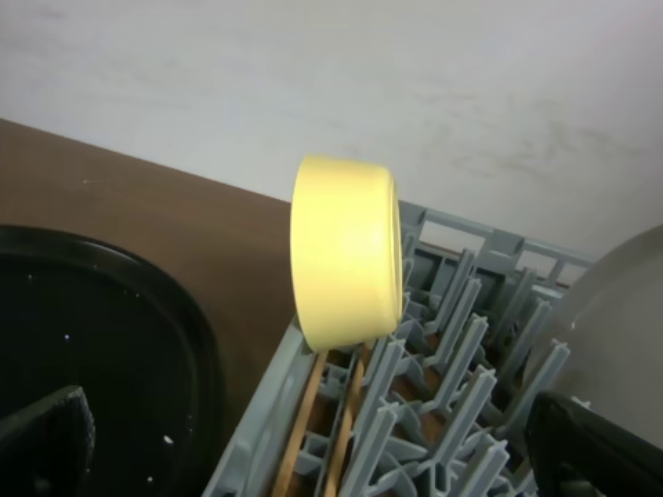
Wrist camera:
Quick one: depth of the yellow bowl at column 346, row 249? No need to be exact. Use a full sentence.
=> From where the picture was taken, the yellow bowl at column 346, row 249 is about 20 centimetres away.
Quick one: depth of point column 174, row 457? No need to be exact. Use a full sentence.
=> From where the picture was taken, point column 174, row 457 is about 26 centimetres away.
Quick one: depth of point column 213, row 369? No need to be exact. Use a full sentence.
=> From where the picture was taken, point column 213, row 369 is about 32 centimetres away.
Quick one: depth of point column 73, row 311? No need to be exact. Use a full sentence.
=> From where the picture was taken, point column 73, row 311 is about 34 centimetres away.
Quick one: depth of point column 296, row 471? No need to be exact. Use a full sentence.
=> From where the picture was taken, point column 296, row 471 is about 26 centimetres away.
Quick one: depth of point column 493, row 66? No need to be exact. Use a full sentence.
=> From where the picture was taken, point column 493, row 66 is about 53 centimetres away.
